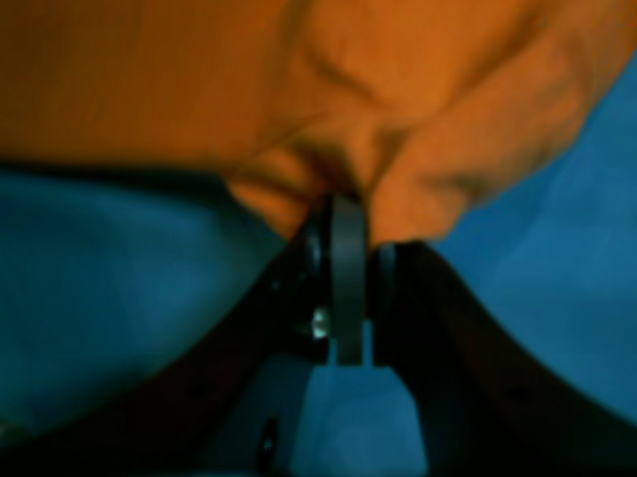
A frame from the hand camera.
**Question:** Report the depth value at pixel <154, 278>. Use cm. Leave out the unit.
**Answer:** 22.3

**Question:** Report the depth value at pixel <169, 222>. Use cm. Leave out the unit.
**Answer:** 22.1

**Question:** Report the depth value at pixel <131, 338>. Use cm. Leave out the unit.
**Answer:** 22.6

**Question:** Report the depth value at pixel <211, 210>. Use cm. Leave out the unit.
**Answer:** 21.2

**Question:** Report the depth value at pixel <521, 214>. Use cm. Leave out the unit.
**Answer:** 16.1

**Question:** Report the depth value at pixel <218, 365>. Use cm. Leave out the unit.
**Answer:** 6.4

